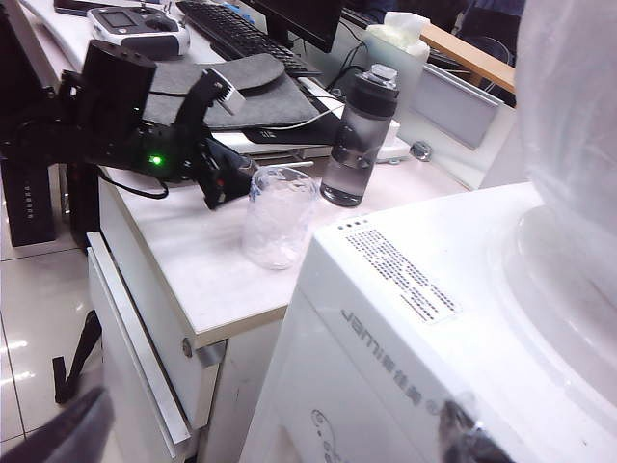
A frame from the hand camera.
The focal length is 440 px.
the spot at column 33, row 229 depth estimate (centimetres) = 149.5
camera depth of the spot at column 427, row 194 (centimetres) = 80.1
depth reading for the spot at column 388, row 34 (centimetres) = 97.8
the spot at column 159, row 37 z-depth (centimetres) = 81.1
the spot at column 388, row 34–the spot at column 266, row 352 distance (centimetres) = 77.4
